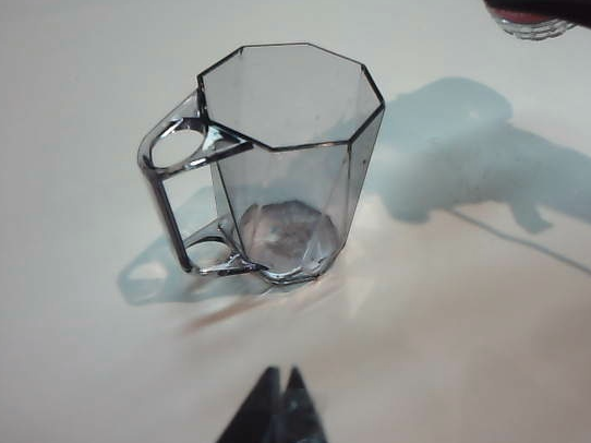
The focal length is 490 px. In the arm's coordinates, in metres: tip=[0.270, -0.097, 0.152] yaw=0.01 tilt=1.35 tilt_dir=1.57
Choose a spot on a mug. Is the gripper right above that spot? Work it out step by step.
Mug: at (286, 116)
Going straight down, the gripper lands: below the picture
Offset right in the picture: about -0.014 m
Offset up in the picture: about 0.171 m
Picture right, in the arm's axes = (cos(yaw), sin(yaw)) = (cos(0.01), sin(0.01)) = (1.000, 0.010)
Picture up, in the arm's axes = (-sin(yaw), cos(yaw)) = (-0.010, 1.000)
Move = offset right * picture right + offset up * picture up = -0.014 * (1.000, 0.010) + 0.171 * (-0.010, 1.000) = (-0.016, 0.171) m
Target = tip + move = (0.270, -0.097) + (-0.016, 0.171) = (0.254, 0.074) m
Distance to move = sqrt((-0.016)^2 + 0.171^2) = 0.172 m
Lined up (within 0.02 m)? 0.172 >= 0.02, so no
